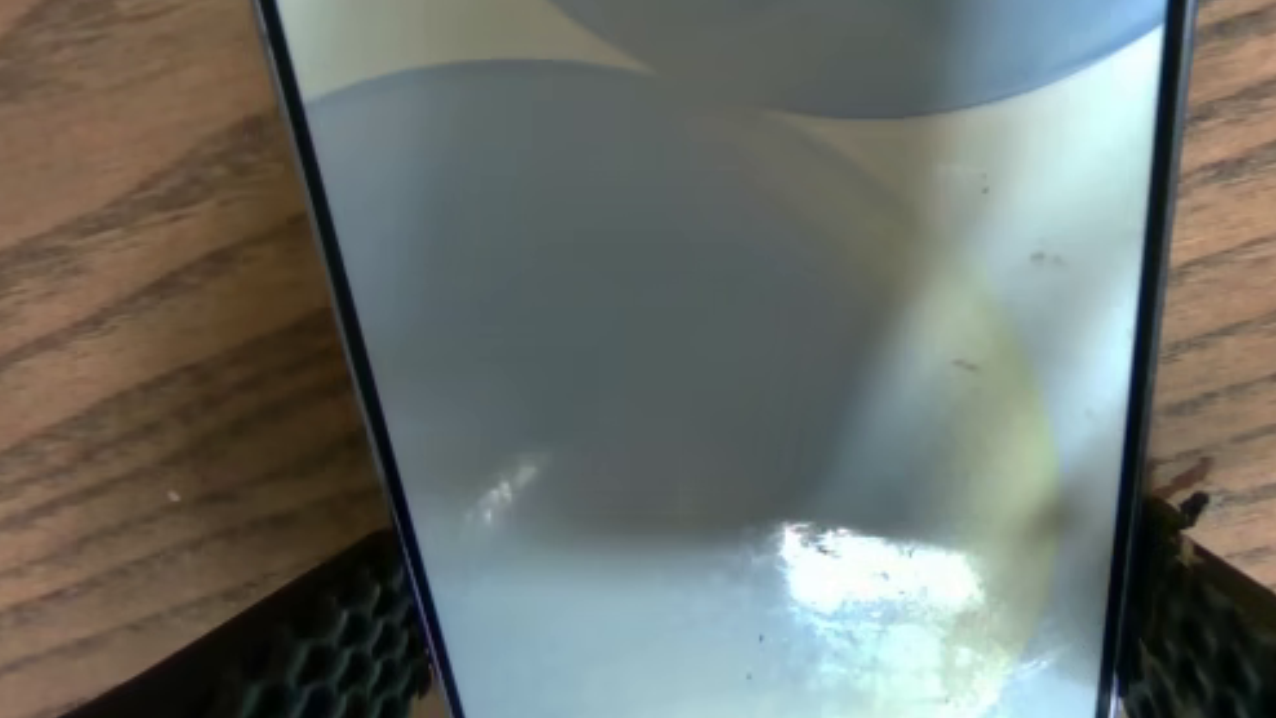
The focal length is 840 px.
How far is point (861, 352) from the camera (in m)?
0.08
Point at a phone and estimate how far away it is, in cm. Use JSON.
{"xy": [734, 81], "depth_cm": 6.8}
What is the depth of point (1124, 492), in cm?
8.2
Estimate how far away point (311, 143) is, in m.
0.07
